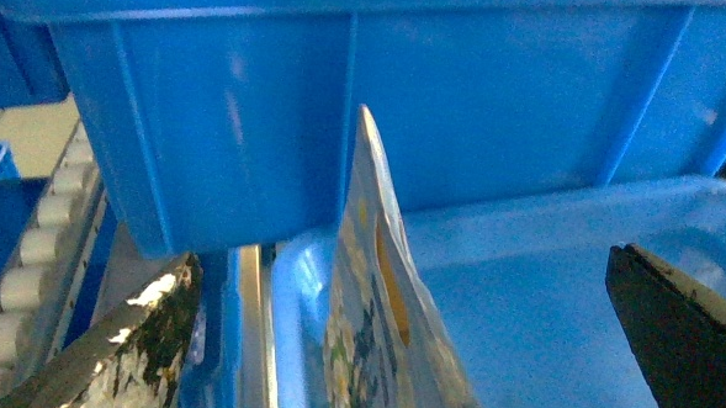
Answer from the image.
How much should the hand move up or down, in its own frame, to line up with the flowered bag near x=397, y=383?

down 2.3 inches

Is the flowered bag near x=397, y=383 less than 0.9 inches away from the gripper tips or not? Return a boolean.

false

